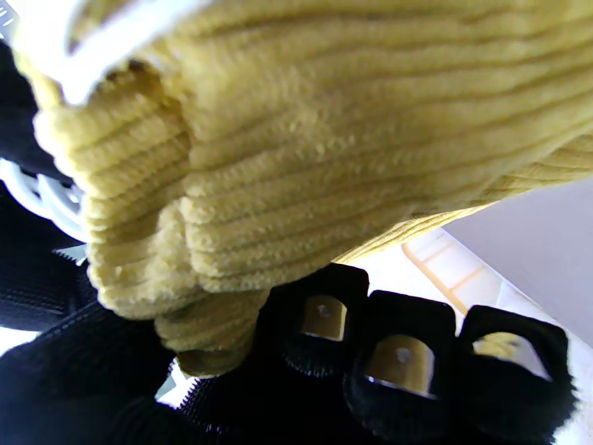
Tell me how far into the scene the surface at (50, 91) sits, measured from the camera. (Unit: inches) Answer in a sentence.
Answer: In camera coordinates, the surface at (50, 91) has a depth of 2.6 in.
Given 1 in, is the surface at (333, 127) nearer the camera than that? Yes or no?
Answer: No.
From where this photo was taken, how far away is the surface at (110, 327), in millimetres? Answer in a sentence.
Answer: Along the camera's viewing axis, the surface at (110, 327) is 82 mm out.
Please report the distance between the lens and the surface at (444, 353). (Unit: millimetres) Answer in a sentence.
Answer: In this image, the depth of the surface at (444, 353) is roughly 88 mm.
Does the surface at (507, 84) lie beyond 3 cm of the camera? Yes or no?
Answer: Yes.
